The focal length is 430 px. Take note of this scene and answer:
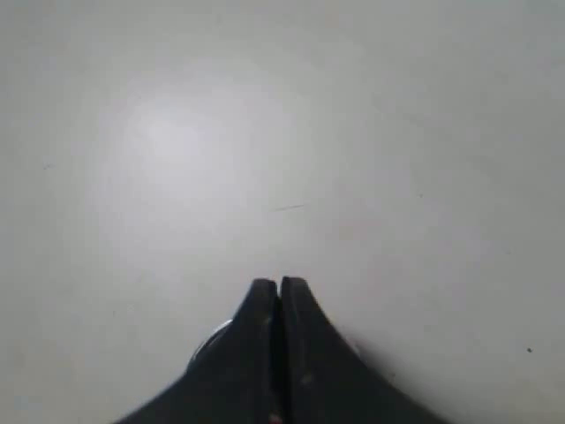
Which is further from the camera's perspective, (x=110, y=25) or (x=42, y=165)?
(x=110, y=25)

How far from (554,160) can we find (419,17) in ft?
0.404

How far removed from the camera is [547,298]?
8.51 inches

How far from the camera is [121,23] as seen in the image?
36.0 centimetres

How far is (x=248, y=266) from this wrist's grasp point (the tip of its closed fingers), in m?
0.144

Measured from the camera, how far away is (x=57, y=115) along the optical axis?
0.345 meters

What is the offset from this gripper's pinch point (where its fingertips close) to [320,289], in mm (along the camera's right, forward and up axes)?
(23, 127, -22)

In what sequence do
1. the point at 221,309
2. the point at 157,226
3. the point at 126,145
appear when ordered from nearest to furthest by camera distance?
the point at 221,309, the point at 157,226, the point at 126,145

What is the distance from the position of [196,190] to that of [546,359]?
0.707ft

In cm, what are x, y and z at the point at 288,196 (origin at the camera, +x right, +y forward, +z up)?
(0.4, 27.0, -0.2)

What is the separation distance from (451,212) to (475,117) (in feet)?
0.195

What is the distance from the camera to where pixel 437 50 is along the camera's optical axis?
275 millimetres

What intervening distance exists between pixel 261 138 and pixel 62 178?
154 millimetres

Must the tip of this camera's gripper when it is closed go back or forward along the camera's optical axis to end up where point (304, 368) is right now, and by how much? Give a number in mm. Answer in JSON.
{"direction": "back", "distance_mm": 46}

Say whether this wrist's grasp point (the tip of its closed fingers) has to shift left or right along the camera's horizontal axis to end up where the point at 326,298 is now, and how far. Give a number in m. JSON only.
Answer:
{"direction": "right", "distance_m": 0.026}

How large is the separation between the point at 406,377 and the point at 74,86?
12.49 inches

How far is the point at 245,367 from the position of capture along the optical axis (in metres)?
0.074

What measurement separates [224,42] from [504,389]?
278 millimetres

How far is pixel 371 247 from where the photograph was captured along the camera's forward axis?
24.7 cm

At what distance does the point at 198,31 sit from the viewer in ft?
1.097

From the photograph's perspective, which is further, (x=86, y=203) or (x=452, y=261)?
(x=86, y=203)

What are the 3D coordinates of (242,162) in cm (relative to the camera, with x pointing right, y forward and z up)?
(-2.6, 28.7, 2.1)

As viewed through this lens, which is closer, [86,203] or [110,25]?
[86,203]

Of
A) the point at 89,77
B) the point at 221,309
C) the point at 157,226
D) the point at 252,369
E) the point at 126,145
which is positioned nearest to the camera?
the point at 252,369

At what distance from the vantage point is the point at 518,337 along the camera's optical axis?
0.703ft

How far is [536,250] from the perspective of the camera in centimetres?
22.4

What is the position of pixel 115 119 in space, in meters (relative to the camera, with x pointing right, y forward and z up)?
(-0.124, 0.328, 0.055)
